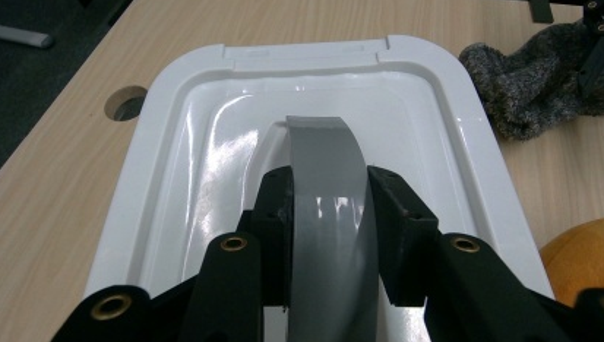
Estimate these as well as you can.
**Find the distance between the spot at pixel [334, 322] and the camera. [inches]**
3.2 in

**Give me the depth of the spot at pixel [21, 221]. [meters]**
0.280 m

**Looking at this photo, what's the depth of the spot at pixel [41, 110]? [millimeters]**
1256 mm

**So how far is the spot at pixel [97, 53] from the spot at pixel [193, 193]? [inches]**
12.7 in

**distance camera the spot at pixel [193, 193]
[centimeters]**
17.3 cm

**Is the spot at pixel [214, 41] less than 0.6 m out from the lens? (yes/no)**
yes

